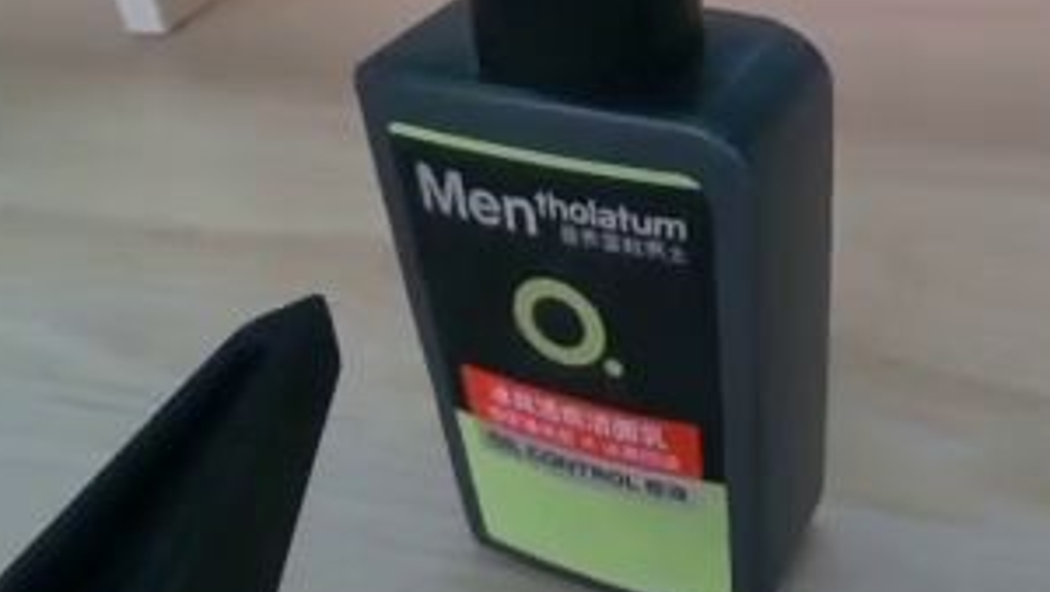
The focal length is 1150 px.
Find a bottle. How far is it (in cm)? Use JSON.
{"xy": [600, 117], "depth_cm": 14.7}
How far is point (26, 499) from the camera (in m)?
0.239
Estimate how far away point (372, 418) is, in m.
0.252
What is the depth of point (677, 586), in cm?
20.0
